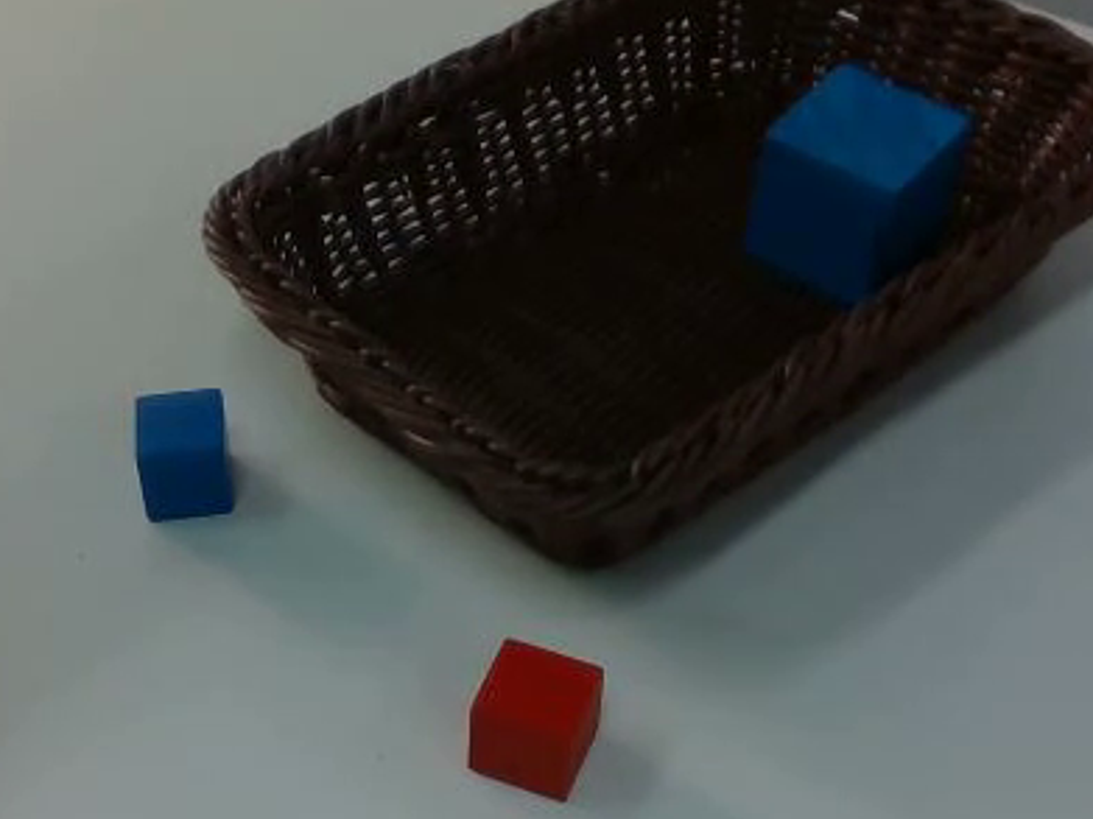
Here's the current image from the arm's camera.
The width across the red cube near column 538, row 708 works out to 3.2 centimetres.
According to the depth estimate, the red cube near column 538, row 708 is 45.8 centimetres from the camera.
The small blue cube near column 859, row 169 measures 6.9 centimetres across.
